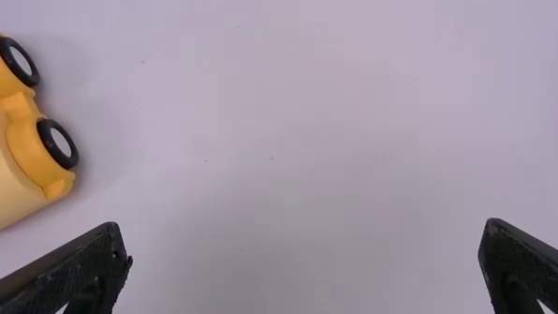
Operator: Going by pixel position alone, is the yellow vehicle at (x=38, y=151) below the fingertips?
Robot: No.
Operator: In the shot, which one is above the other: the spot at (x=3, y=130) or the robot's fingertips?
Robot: In the shot, the spot at (x=3, y=130) is above the robot's fingertips.
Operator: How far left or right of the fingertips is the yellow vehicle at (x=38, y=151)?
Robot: That's 0.116 meters left.
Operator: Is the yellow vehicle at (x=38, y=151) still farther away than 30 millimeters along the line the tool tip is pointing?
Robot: yes
